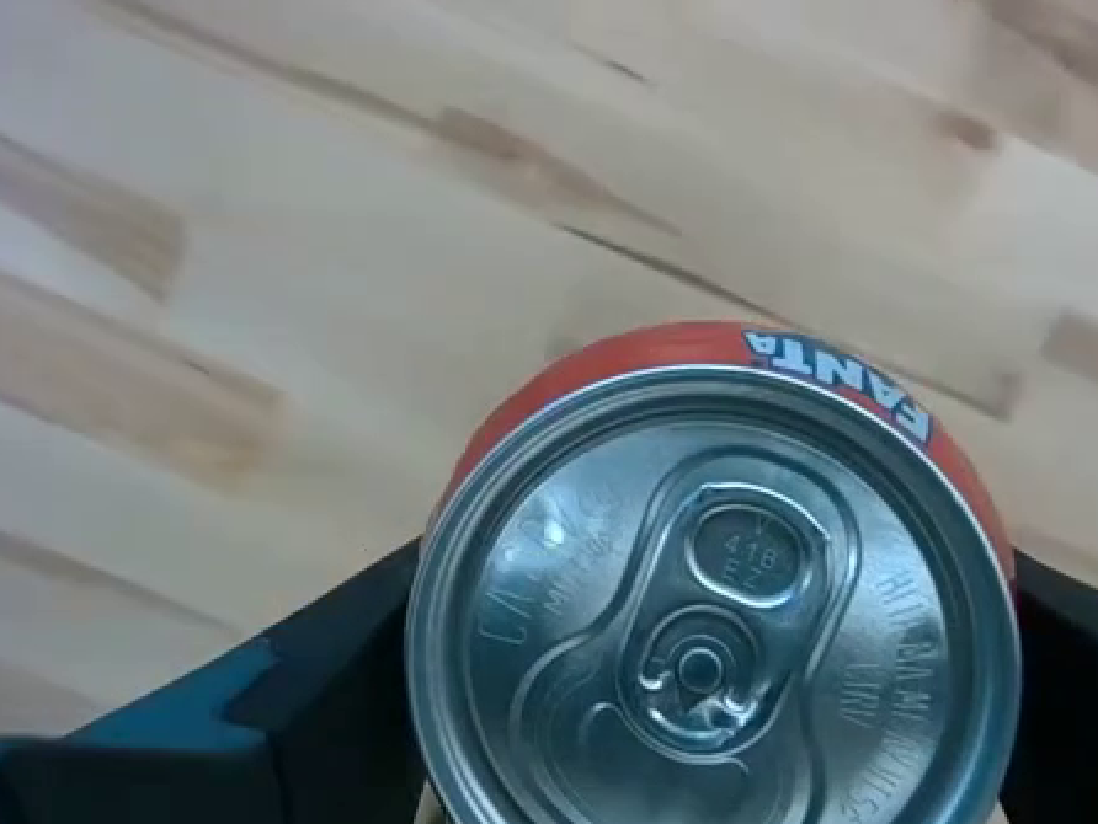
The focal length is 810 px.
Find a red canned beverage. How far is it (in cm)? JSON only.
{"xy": [717, 648], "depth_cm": 7.1}
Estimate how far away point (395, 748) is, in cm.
8.3
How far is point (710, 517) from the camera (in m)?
0.071
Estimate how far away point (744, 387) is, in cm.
7.0
